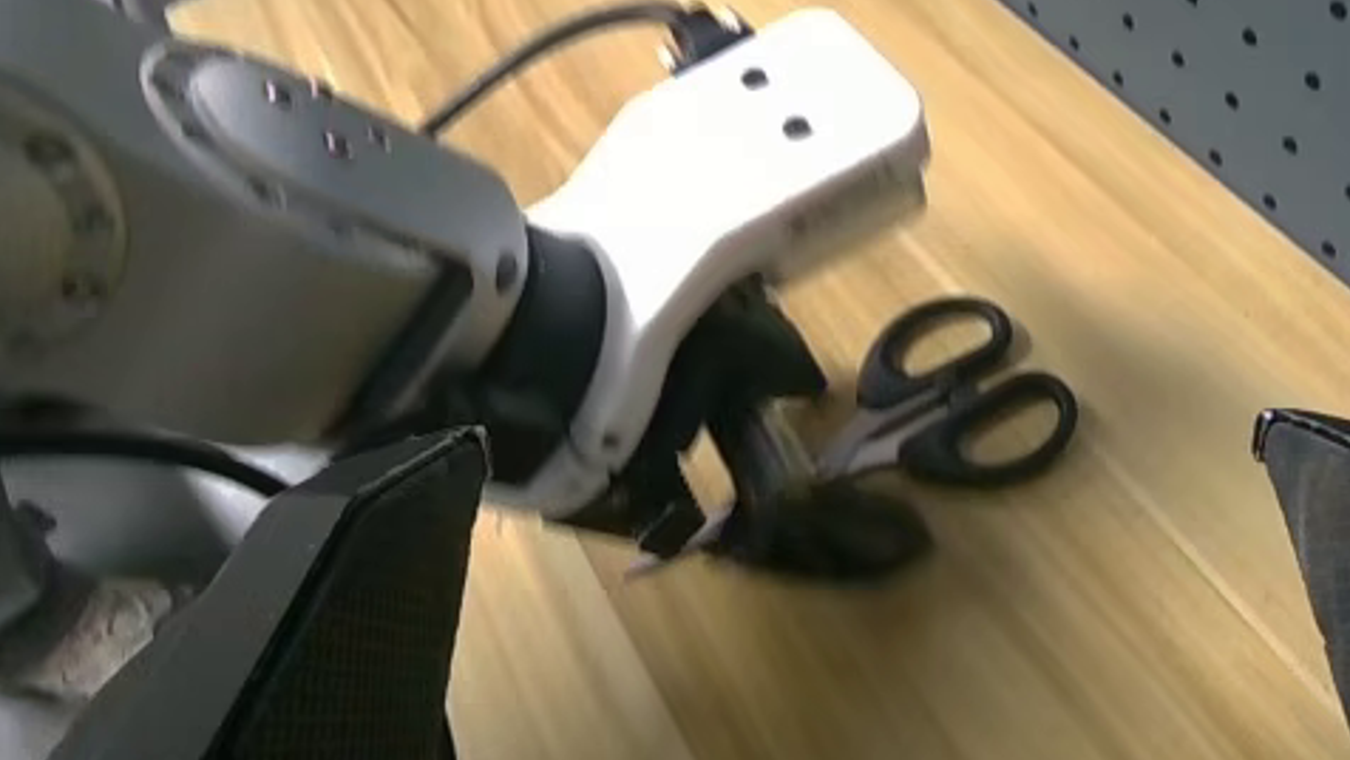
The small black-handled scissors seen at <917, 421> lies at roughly 32.5 cm from the camera.
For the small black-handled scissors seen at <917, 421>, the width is 6.2 cm.
